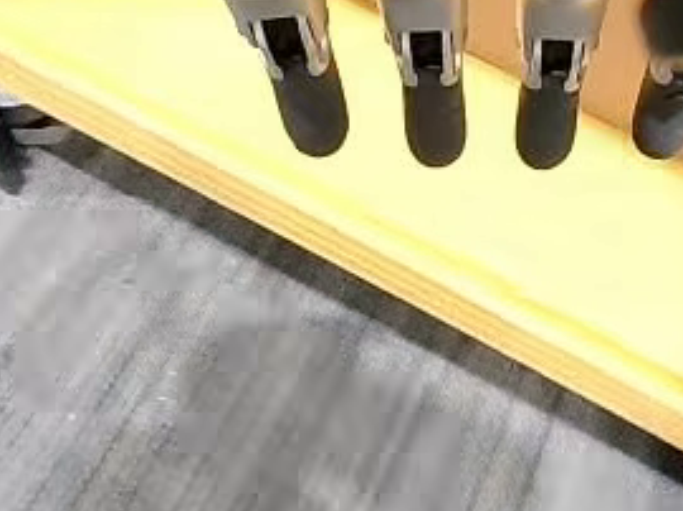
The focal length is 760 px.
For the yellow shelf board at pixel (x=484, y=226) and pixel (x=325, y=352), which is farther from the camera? pixel (x=325, y=352)
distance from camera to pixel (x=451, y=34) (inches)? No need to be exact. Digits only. 6
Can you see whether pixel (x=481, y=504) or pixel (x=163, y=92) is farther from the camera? pixel (x=481, y=504)
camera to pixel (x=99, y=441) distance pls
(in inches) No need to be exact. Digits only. 22
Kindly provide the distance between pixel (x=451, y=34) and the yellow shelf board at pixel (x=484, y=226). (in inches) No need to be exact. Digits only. 10
